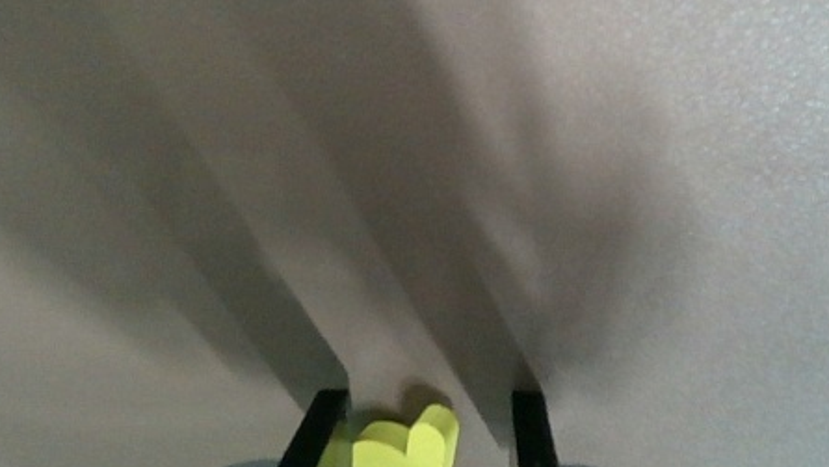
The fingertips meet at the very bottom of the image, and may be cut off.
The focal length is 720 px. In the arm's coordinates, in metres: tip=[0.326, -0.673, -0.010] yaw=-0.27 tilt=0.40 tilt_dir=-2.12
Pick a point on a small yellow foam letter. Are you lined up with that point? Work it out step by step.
Small yellow foam letter: at (389, 453)
Where the gripper would land: (427, 455)
Error right in the image ≈ -0.006 m
Error up in the image ≈ 0.008 m
Image right, in the arm's axes = (cos(yaw), sin(yaw)) = (cos(-0.27), sin(-0.27)) = (0.964, -0.267)
Image up, in the arm's axes = (-sin(yaw), cos(yaw)) = (0.267, 0.964)
Move = error right × image right + error up × image up = -0.006 × (0.964, -0.267) + 0.008 × (0.267, 0.964) = (-0.004, 0.009) m
Target = tip + move = (0.326, -0.673) + (-0.004, 0.009) = (0.322, -0.664) m
Length of the move = √((-0.004)² + 0.009²) = 0.010 m
Lined up (within 0.02 m)? 0.010 < 0.02, so yes
